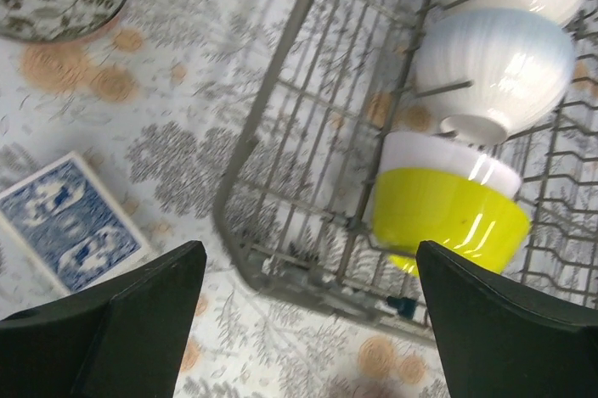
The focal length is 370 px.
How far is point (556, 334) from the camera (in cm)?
6.4
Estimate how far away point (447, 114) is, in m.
0.284
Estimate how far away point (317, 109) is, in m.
0.342
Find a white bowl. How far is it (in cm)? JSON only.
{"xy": [500, 47], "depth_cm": 24.8}
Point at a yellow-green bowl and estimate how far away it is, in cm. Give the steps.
Position in the image: (435, 207)
Endpoints: (374, 201), (526, 234)
Size in pixels = √((526 - 374)² + (234 - 201)²) = 156 px
Physical size ≈ 10.5 cm
Depth = focal length · physical size / size in pixels = 370 · 10.5 / 156 = 24.9 cm
